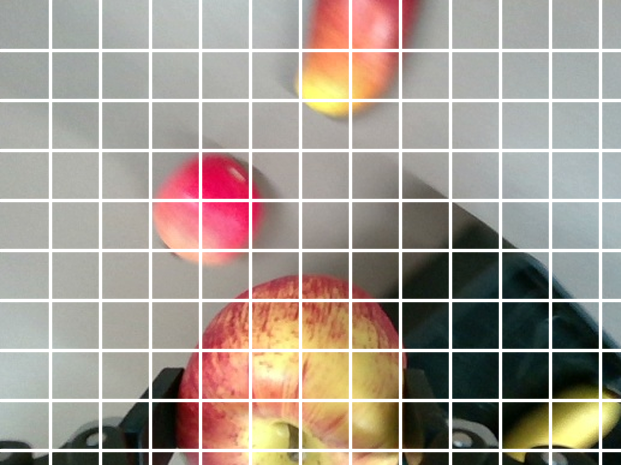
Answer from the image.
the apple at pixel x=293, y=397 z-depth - 0.13 m
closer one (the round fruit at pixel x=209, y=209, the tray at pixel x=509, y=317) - The round fruit
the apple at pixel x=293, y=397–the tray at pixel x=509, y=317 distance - 0.33 m
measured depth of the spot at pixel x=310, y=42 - 0.31 m
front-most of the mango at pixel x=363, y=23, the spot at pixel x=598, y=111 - The mango at pixel x=363, y=23
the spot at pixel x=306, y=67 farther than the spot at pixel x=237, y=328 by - 0.18 m
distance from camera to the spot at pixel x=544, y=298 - 0.40 m
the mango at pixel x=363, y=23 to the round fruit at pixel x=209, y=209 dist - 0.16 m
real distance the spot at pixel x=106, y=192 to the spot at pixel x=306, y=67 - 0.20 m
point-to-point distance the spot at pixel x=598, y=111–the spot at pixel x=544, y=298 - 0.16 m
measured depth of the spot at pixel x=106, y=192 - 0.39 m
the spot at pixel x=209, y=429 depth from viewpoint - 0.13 m
